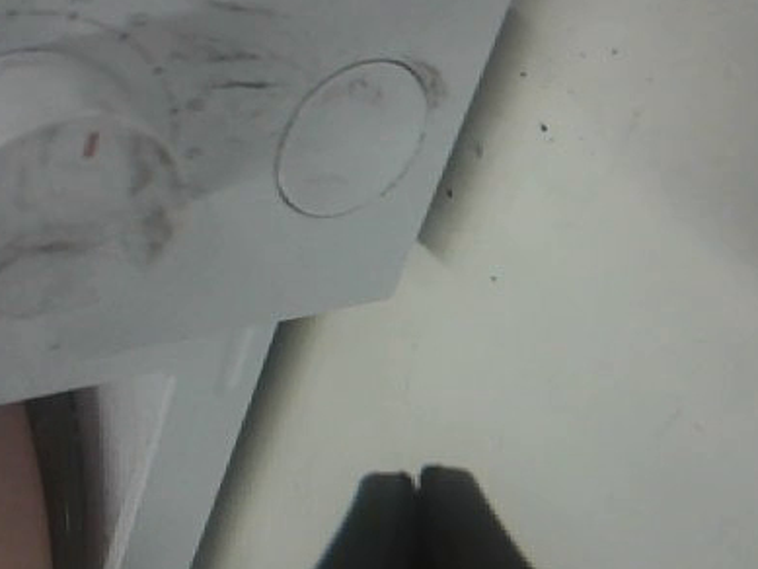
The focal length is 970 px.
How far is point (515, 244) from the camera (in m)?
0.226
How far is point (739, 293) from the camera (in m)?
0.186
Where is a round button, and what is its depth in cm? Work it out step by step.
Location: (357, 131)
Edge pixels: (288, 203), (415, 76)
Span in pixels = sqrt((415 - 288)^2 + (203 - 76)^2) = 180 px
True span: about 3.5 cm
Distance = focal length * true span / span in pixels = 970 * 3.5 / 180 = 18.9 cm
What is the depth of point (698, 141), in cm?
18.7
